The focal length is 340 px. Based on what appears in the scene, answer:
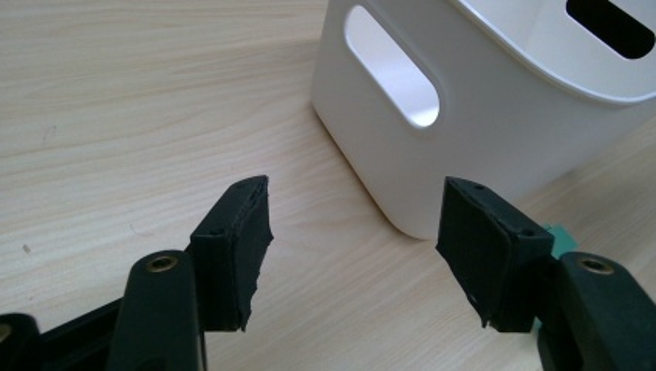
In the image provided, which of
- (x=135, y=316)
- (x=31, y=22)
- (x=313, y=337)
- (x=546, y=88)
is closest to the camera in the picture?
(x=135, y=316)

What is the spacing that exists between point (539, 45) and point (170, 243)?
0.381 meters

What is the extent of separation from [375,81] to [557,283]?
0.495 ft

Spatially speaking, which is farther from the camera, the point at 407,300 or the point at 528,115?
the point at 407,300

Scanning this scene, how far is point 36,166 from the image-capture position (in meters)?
0.206

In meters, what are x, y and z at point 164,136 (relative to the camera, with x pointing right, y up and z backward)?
(-0.116, 0.034, -0.239)

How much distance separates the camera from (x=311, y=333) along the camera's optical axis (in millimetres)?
191

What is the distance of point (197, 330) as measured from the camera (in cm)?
5.2

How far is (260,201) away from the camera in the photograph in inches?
3.54

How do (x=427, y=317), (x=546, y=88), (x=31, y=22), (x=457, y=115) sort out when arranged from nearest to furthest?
1. (x=546, y=88)
2. (x=457, y=115)
3. (x=427, y=317)
4. (x=31, y=22)

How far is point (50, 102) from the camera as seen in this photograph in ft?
0.763

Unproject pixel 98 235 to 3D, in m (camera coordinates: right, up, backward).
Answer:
(-0.132, -0.030, -0.193)

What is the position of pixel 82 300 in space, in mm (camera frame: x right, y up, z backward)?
(-127, -61, -173)

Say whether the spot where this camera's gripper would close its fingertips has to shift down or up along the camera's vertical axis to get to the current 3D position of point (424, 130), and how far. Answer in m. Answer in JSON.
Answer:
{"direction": "up", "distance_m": 0.034}

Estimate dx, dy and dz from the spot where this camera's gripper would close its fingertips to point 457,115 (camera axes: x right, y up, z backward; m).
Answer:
(0.049, 0.038, -0.039)

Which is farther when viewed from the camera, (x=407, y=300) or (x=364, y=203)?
(x=364, y=203)

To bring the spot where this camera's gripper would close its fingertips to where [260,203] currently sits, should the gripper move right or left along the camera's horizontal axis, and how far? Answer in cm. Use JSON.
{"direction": "left", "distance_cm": 2.8}

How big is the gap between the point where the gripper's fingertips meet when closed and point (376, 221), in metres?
0.134

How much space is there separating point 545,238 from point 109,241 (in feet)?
0.695

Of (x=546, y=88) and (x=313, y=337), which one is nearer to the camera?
(x=546, y=88)

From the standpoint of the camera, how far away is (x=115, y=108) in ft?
0.796

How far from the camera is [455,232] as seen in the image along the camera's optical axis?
0.305 feet

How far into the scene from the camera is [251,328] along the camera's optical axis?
0.606 ft

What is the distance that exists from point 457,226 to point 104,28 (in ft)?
1.082

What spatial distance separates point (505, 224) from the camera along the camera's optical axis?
0.073 meters

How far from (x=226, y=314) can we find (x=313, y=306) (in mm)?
134

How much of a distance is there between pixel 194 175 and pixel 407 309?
0.167 m
